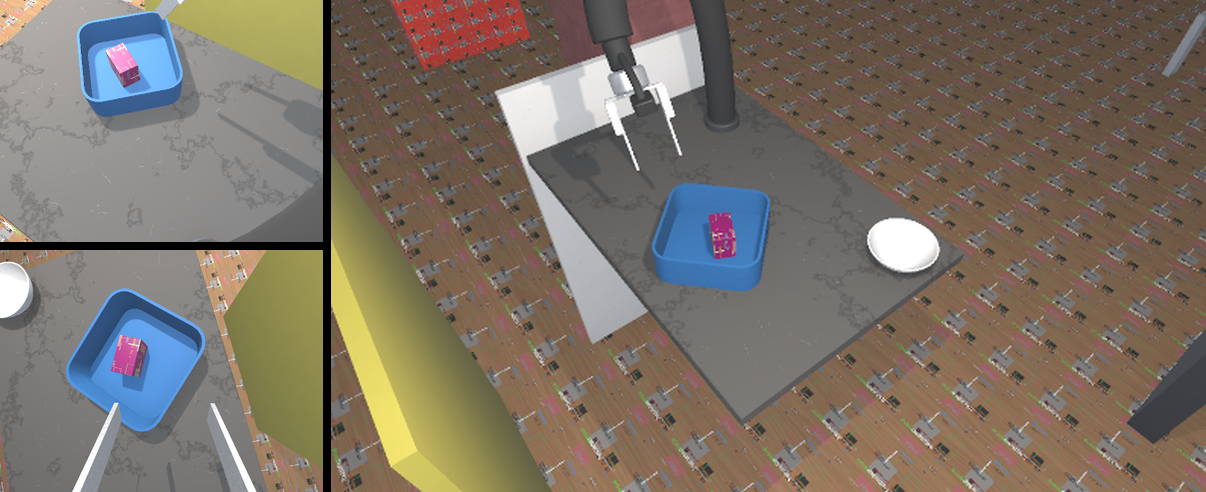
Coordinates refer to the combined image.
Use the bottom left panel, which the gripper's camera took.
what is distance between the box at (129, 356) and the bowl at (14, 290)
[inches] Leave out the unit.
15.5

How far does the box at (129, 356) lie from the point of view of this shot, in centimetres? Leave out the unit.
27.1

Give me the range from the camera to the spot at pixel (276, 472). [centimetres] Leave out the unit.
99.0

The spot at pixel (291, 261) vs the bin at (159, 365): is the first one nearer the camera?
No.

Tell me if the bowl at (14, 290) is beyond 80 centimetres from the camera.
No.

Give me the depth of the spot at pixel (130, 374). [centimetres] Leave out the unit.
26.9

